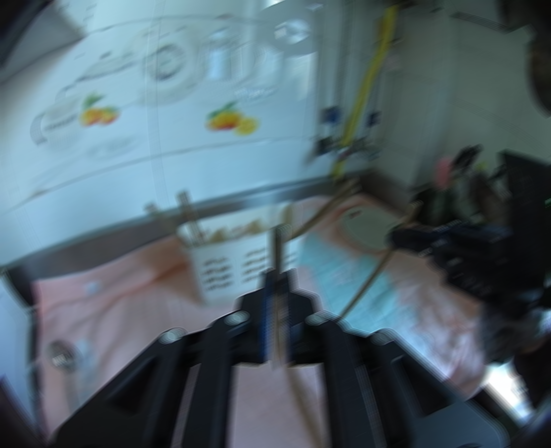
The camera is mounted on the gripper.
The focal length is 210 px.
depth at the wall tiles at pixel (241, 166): 0.416 meters
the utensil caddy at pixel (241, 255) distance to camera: 0.296 meters
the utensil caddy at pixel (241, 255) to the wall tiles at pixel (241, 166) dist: 0.202 meters
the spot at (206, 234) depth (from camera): 0.318 meters
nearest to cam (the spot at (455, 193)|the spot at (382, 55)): the spot at (382, 55)
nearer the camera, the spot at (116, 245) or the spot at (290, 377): the spot at (290, 377)
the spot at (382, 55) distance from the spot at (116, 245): 0.688 meters
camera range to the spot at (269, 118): 0.388 meters
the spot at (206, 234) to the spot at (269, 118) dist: 0.256 meters
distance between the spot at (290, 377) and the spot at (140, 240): 0.350 meters
